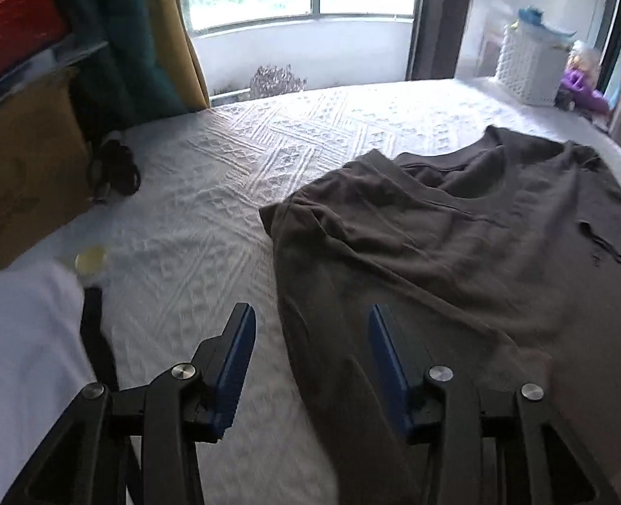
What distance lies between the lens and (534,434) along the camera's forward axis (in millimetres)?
51

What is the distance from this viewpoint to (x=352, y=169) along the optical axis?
0.853 ft

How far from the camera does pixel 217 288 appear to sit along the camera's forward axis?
0.202 m

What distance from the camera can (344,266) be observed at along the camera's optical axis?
0.657 ft

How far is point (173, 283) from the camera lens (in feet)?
0.664

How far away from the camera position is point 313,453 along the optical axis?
0.143 meters

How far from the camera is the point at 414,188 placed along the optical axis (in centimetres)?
24.9

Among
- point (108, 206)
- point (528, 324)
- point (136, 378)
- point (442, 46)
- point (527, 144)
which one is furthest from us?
point (442, 46)

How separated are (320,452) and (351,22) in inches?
78.06

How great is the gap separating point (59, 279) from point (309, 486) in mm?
191

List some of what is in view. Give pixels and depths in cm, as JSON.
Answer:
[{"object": "white textured bedspread", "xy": [213, 212], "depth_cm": 24.3}, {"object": "dark brown T-shirt", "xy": [469, 253], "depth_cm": 21.5}]

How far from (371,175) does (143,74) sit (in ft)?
0.845

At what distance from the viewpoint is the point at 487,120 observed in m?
0.350

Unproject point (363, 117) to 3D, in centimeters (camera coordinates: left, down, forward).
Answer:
(-6.2, -15.5, 33.9)

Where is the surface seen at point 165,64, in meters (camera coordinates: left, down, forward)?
(0.155, -0.195, 0.265)

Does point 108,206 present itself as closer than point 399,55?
Yes

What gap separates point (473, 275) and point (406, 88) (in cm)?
32.2

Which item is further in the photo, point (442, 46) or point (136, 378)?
point (442, 46)
